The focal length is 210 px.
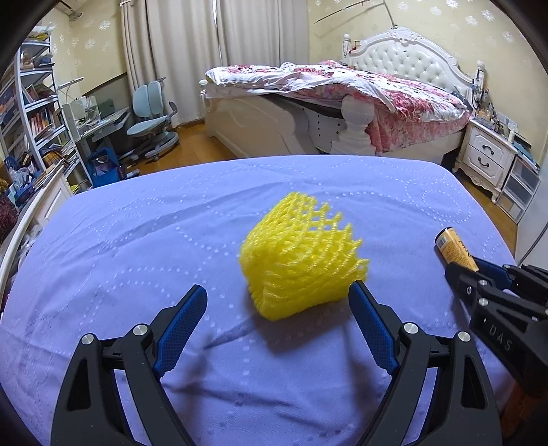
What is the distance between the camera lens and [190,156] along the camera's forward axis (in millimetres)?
1684

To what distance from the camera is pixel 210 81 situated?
4.385ft

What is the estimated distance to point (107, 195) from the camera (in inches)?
10.34

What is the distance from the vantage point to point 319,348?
11.1 centimetres

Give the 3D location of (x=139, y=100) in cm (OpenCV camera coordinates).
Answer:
(-141.4, -135.0, 152.7)

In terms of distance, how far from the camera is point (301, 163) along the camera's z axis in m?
0.260

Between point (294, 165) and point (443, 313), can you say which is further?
point (294, 165)

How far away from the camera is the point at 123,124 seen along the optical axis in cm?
132.1

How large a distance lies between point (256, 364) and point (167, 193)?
0.222 meters

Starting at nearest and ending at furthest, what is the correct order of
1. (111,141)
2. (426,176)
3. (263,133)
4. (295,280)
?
1. (295,280)
2. (426,176)
3. (263,133)
4. (111,141)

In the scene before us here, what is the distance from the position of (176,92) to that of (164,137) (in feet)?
2.076

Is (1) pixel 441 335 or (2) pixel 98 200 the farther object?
(2) pixel 98 200

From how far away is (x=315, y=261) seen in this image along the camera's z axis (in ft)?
0.332

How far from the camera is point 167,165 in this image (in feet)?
5.321

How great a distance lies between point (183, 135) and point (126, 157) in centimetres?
72.5

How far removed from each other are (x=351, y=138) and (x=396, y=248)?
1.504ft

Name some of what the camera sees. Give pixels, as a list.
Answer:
- yellow foam net (301,264)

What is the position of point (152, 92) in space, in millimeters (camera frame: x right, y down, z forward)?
(-1243, -1391, 1509)
